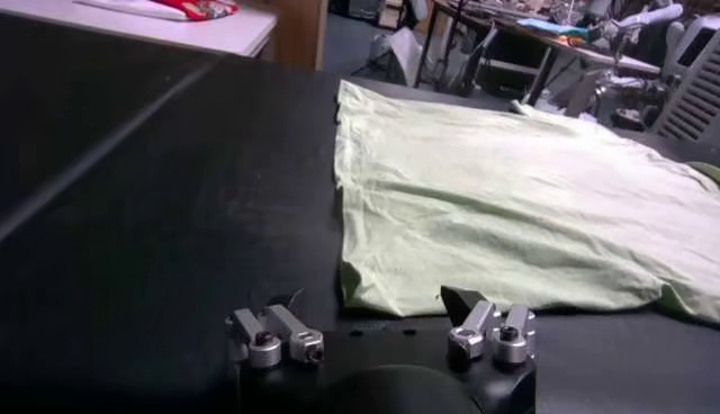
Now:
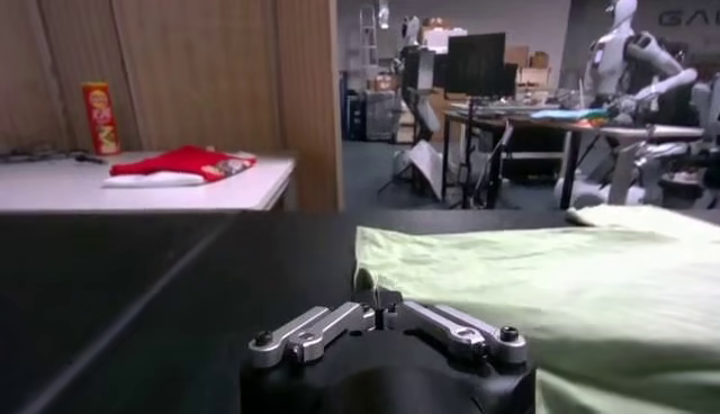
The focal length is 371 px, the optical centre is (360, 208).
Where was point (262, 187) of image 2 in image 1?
[245, 36]
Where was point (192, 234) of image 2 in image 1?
[183, 65]
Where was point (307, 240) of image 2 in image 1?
[290, 88]
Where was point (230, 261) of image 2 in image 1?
[222, 92]
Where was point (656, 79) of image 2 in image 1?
[646, 8]
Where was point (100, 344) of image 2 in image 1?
[124, 131]
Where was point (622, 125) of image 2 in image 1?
[596, 49]
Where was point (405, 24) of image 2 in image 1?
out of view
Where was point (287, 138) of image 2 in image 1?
out of view
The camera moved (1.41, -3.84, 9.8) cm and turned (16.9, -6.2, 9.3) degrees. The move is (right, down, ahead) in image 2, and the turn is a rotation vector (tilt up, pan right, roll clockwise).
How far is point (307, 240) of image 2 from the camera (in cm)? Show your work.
In image 1: (290, 88)
Lens distortion: small
Corrected for the turn = (290, 88) rotated by (-16.9, 6.2, -9.3) degrees = (324, 211)
Parallax in y = 211 − 240 = -29 px
Pixels from centre = 211 − 208 = 3 px
Depth = (focal length × move down − pixels from centre × move ahead) ÷ parallax = (371 × (-3.84) − 3 × 9.8) ÷ (-29) = (-1424.64 − 29.4) ÷ (-29) = -1454.04 ÷ (-29) = 50.1 cm
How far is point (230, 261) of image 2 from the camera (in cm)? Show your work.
In image 1: (222, 92)
Lens distortion: small
Corrected for the turn = (222, 92) rotated by (-16.9, 6.2, -9.3) degrees = (263, 225)
Parallax in y = 225 − 261 = -36 px
Pixels from centre = 225 − 208 = 17 px
Depth = (focal length × move down − pixels from centre × move ahead) ÷ parallax = (371 × (-3.84) − 17 × 9.8) ÷ (-36) = (-1424.64 − 166.6) ÷ (-36) = -1591.24 ÷ (-36) = 44.2 cm
